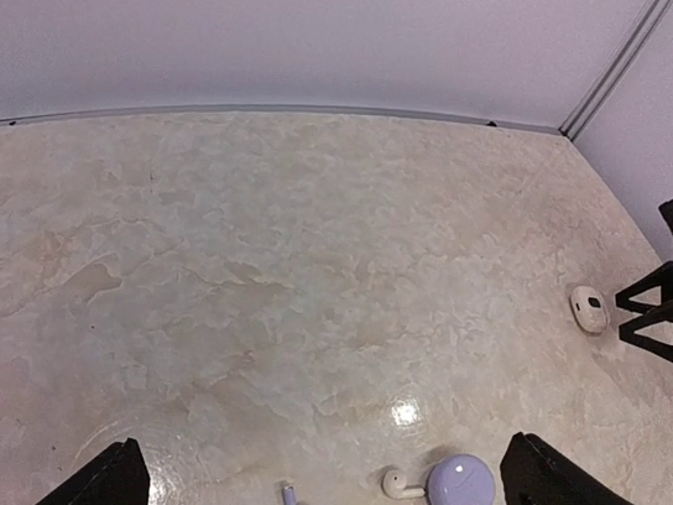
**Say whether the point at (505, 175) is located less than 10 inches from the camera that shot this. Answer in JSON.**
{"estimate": false}

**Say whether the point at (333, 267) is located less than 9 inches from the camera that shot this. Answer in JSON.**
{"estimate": false}

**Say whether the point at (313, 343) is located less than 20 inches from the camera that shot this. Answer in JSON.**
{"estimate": true}

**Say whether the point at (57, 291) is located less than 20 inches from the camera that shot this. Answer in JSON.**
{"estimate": true}

